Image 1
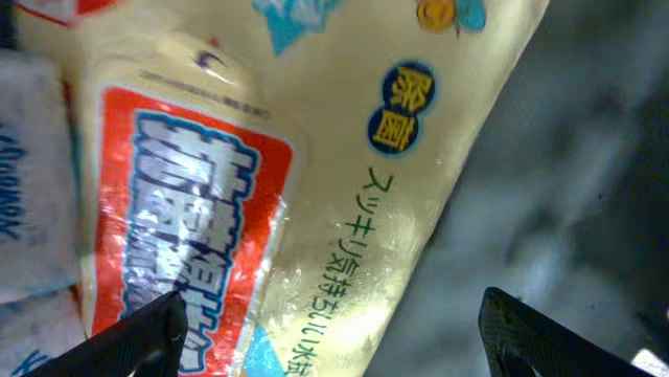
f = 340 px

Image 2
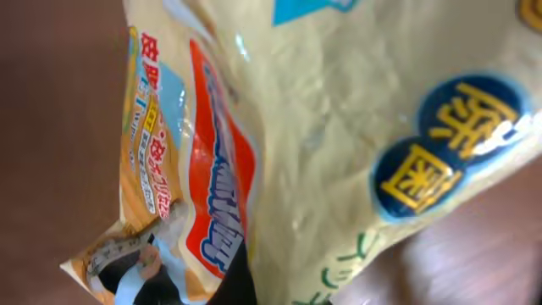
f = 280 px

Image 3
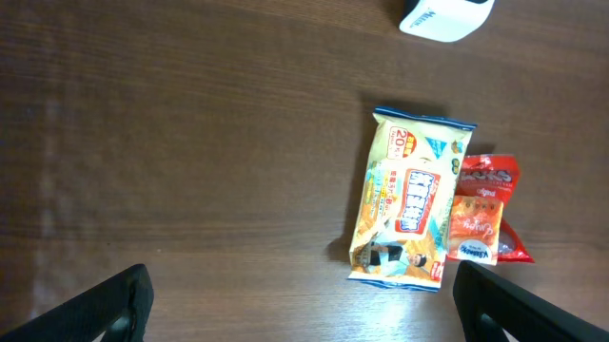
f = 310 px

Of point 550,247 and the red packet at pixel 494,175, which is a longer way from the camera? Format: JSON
{"value": "point 550,247"}

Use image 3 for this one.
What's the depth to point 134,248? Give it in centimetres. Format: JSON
{"value_cm": 34.2}

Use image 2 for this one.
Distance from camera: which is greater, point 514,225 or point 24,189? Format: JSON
{"value": "point 514,225"}

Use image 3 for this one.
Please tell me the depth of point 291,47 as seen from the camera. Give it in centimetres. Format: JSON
{"value_cm": 36.6}

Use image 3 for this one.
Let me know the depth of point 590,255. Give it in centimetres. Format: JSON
{"value_cm": 51.4}

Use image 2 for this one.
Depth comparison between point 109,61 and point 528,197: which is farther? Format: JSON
{"value": "point 528,197"}

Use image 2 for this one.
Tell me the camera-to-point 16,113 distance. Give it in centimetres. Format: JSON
{"value_cm": 32.5}

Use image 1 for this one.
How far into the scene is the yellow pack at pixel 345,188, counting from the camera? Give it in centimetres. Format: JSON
{"value_cm": 9.7}

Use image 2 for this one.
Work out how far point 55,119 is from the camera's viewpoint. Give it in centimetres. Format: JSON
{"value_cm": 33.4}

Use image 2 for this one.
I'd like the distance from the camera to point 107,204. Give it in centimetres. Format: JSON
{"value_cm": 33.4}

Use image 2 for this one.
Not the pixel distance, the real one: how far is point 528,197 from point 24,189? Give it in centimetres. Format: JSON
{"value_cm": 78.4}

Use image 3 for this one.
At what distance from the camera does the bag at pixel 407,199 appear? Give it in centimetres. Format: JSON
{"value_cm": 38.8}

